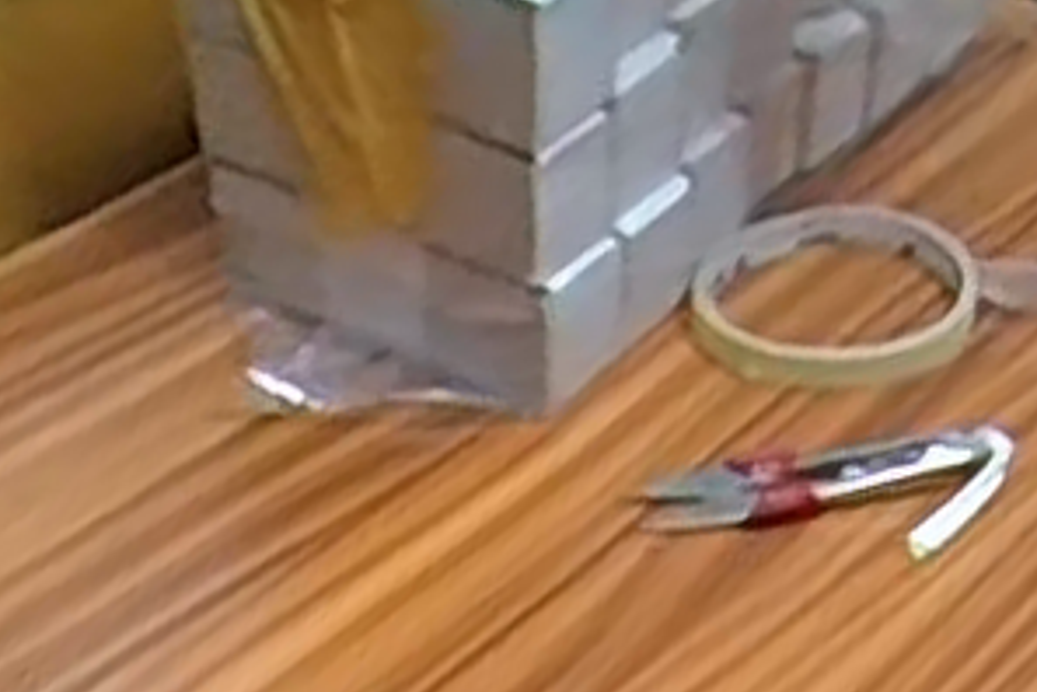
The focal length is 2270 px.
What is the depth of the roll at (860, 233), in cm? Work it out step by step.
Edge pixels: (687, 295), (983, 295)
Actual size ≈ 9.1 cm
Size in the image = 983 - 687 = 296 px
Distance from the camera = focal length · actual size / size in the image = 2270 · 9.1 / 296 = 69.8 cm
